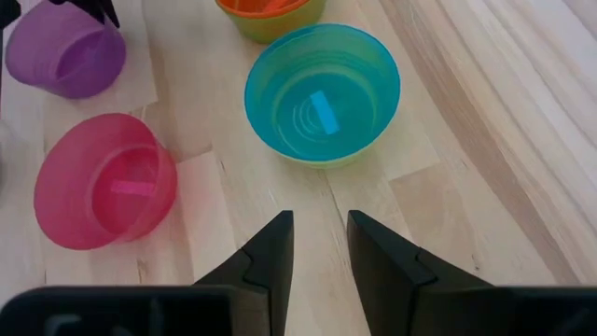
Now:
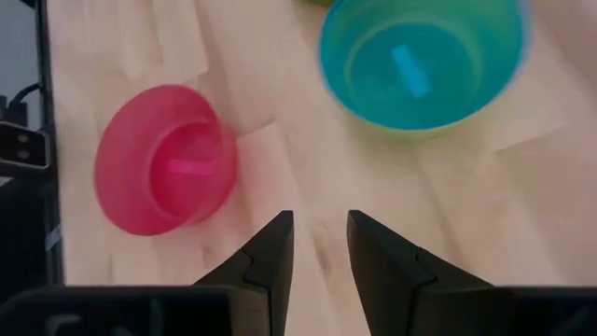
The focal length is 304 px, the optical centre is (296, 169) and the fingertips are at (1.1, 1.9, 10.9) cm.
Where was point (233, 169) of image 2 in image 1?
[172, 189]
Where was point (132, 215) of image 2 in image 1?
[70, 229]
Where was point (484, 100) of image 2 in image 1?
[378, 131]
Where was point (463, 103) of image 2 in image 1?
[365, 136]
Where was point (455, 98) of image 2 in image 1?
[359, 134]
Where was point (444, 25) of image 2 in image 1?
[351, 76]
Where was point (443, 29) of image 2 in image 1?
[351, 79]
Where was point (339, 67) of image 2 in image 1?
[266, 106]
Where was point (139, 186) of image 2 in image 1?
[80, 202]
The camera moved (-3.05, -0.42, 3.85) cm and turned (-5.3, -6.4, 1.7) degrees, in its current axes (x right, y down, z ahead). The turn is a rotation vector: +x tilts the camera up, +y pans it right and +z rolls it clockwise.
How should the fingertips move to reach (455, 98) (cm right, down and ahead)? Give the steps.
Same point in image 1: (359, 134)
Lens distortion: small
Corrected for the turn = (359, 134) rotated by (5.3, 6.4, -1.7) degrees = (395, 101)
Parallax in x = 395 - 455 = -60 px
Pixels from centre = 395 - 296 = 99 px
Depth = (focal length × move right - pixels from centre × move ahead) / parallax = (304 × (-3.05) - 99 × 3.85) / (-60) = (-927.2 - 381.15) / (-60) = -1308.35 / (-60) = 21.8 cm
Right of the camera = (x - centre x) × depth / focal length = (455 - 296) × 21.8 / 304 = 11.4 cm
Down from the camera = (y - centre y) × depth / focal length = (98 - 169) × 21.8 / 304 = -5.1 cm
From the fingertips = (right, down, depth) - fingertips = (11.4, -5.1, 21.8) - (1.1, 1.9, 10.9) = (10.3, -7.0, 10.9) cm
Between the fingers? no
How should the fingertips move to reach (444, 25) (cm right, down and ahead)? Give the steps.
Same point in image 1: (351, 76)
Lens distortion: small
Corrected for the turn = (351, 76) rotated by (5.3, 6.4, -1.7) degrees = (386, 39)
Parallax in x = 386 - 444 = -58 px
Pixels from centre = 386 - 296 = 90 px
Depth = (focal length × move right - pixels from centre × move ahead) / parallax = (304 × (-3.05) - 90 × 3.85) / (-58) = (-927.2 - 346.5) / (-58) = -1273.7 / (-58) = 22.0 cm
Right of the camera ≈ 10.8 cm
Down from the camera ≈ -10.5 cm
From the fingertips = (right, down, depth) - fingertips = (10.8, -10.5, 22.0) - (1.1, 1.9, 10.9) = (9.7, -12.4, 11.1) cm
Between the fingers? no
